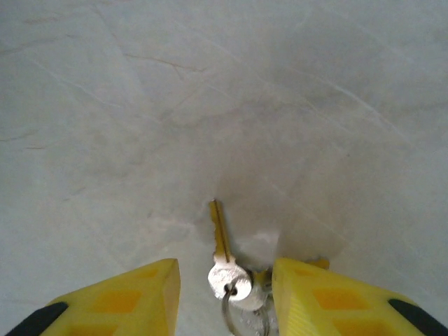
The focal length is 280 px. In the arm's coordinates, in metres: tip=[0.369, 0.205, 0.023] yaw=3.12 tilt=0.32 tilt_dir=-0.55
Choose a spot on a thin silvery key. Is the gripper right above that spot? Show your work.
Thin silvery key: at (229, 276)
Spot straight below the gripper: (231, 259)
Offset right in the image ~ 0.000 m
Offset up in the image ~ -0.008 m
Image right, in the arm's axes = (cos(yaw), sin(yaw)) = (cos(3.12), sin(3.12)) = (-1.000, 0.022)
Image up, in the arm's axes = (-sin(yaw), cos(yaw)) = (-0.022, -1.000)
Move = offset right * image right + offset up * image up = 0.000 * (-1.000, 0.022) + (-0.008) * (-0.022, -1.000) = (0.000, 0.008) m
New position = tip + move = (0.369, 0.205) + (0.000, 0.008) = (0.369, 0.213) m
Distance to move = sqrt(0.000**2 + 0.008**2) = 0.008 m
Lined up (within 0.02 m)? 0.008 < 0.02, so yes
